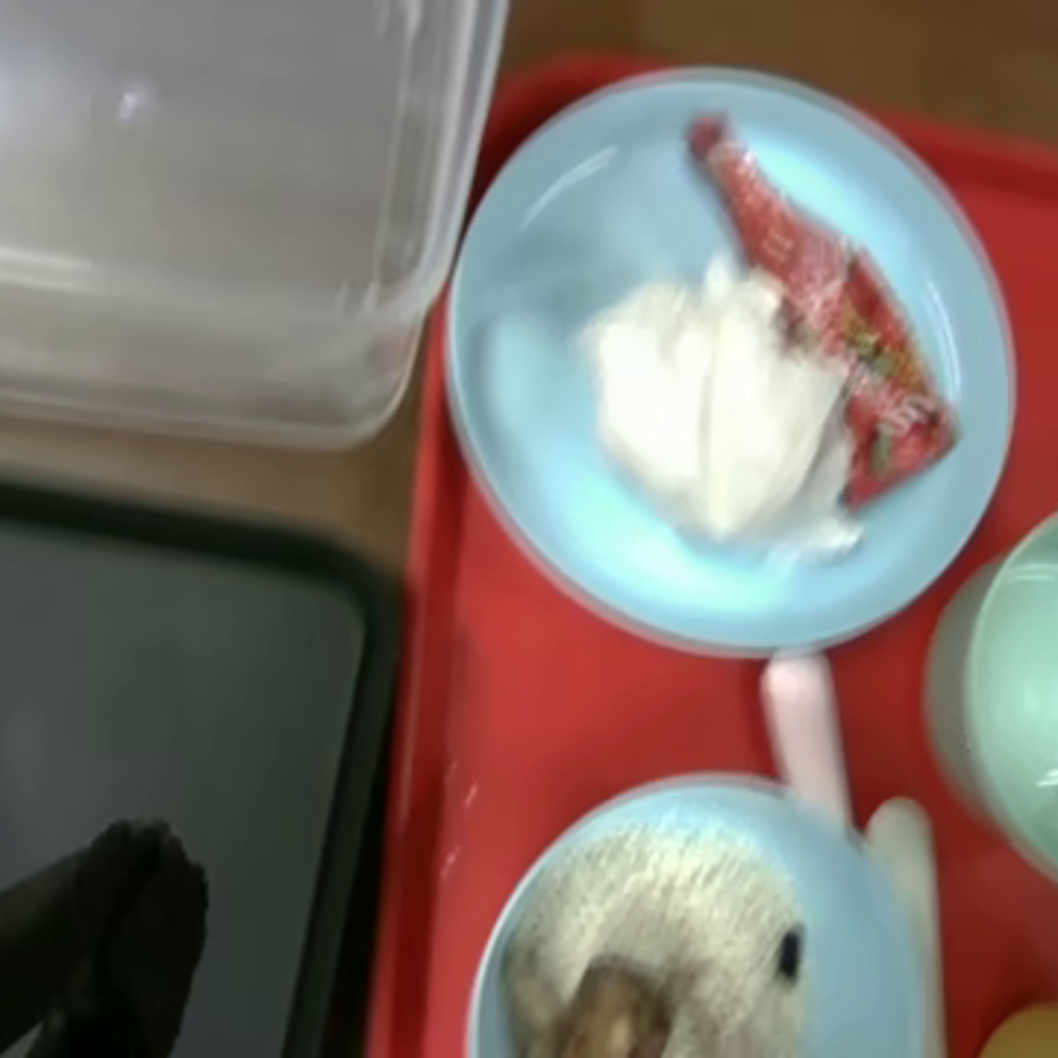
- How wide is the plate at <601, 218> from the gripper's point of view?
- 18.3 cm.
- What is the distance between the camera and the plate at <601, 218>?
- 30.3 cm.
